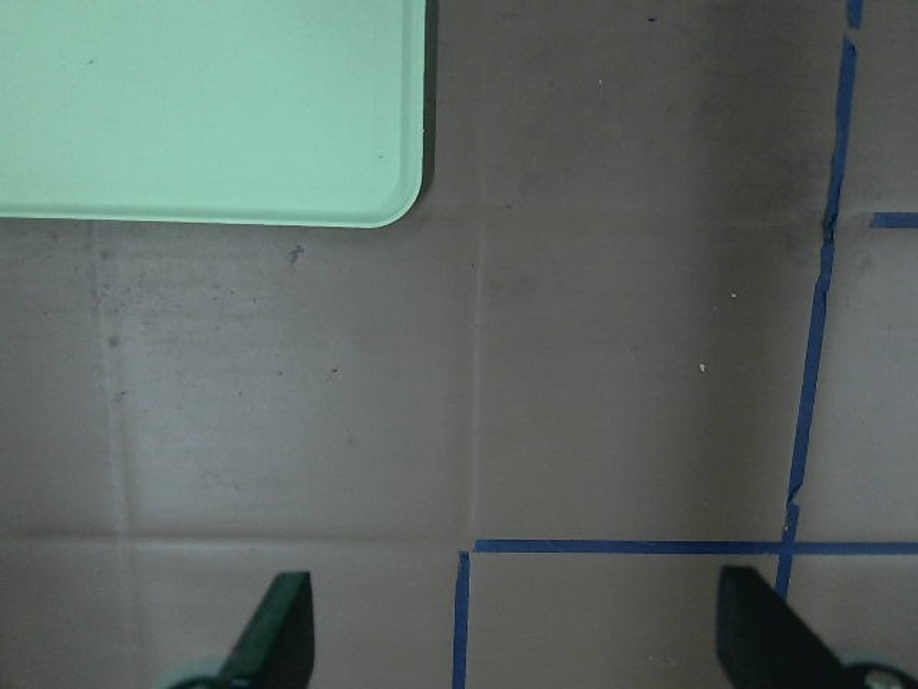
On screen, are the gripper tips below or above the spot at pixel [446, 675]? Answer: Above.
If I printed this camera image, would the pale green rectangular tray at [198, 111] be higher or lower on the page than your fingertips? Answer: Higher.
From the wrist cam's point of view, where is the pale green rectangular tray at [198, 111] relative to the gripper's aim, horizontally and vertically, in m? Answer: Left: 0.178 m, up: 0.177 m.
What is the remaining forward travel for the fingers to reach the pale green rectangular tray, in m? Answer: Approx. 0.271 m.
